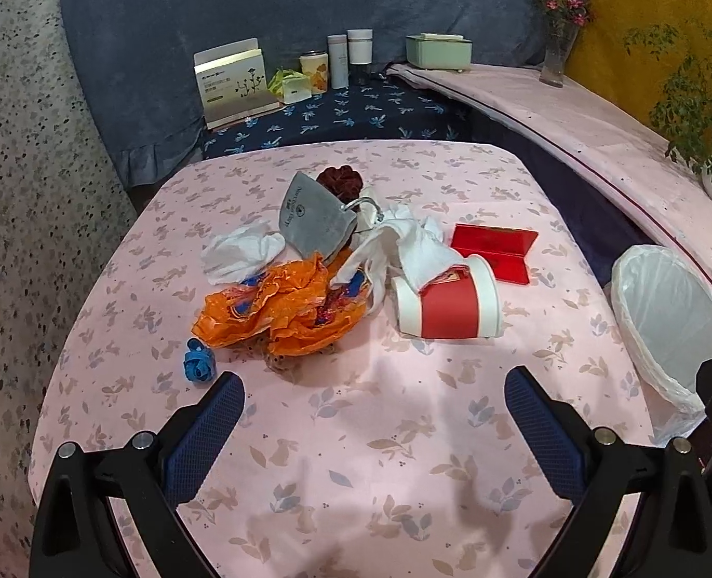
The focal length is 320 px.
So how much further back is the point at (429, 241) than the point at (469, 472), then?
Answer:
8.3 cm
Which one is closer up, the point at (565, 169) or the point at (165, 454)?
Answer:
The point at (165, 454)
Which one is closer up, the point at (215, 28) or the point at (206, 176)?
Answer:
The point at (206, 176)
What's the distance from my viewpoint to the point at (358, 275)?
Answer:
27.4 cm
